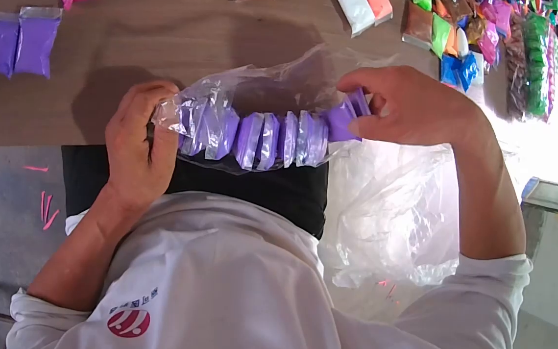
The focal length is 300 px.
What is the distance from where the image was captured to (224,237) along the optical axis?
32.0 cm

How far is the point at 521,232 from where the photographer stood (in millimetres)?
246

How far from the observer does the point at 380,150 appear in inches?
19.02

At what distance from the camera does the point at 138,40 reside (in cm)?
27.1

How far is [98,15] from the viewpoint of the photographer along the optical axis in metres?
0.246

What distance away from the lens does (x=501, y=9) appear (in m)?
0.437

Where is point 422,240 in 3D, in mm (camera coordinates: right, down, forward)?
(394, 190, 749)

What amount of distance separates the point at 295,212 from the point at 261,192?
0.065m

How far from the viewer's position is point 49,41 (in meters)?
0.216

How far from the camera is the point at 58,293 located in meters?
0.262

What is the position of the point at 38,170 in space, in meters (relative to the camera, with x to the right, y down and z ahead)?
(-0.781, 0.018, 0.750)

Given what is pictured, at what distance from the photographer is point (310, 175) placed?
0.472 m

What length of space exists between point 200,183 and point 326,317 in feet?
0.823

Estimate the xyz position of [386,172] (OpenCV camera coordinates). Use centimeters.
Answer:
(18.2, 0.0, 48.8)

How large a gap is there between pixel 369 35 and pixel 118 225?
0.397 m
